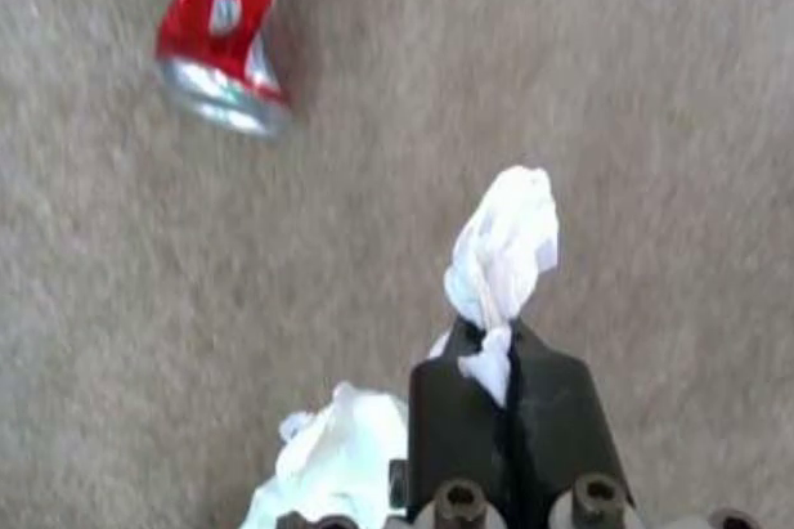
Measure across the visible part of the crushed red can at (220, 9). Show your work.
Real size ≈ 4.1 cm
Edge pixels: (164, 16), (273, 4)
Apparent size = √((273 - 164)² + (16 - 4)²) = 110 px
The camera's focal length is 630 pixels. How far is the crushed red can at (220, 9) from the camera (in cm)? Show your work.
Depth = focal length · real size / apparent size = 630 · 4.1 / 110 = 23.5 cm
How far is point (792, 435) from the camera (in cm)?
26.6
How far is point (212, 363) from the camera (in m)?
0.33
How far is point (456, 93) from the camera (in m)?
0.26
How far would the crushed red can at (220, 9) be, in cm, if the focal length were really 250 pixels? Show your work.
Depth = focal length · real size / apparent size = 250 · 4.1 / 110 = 9.3 cm
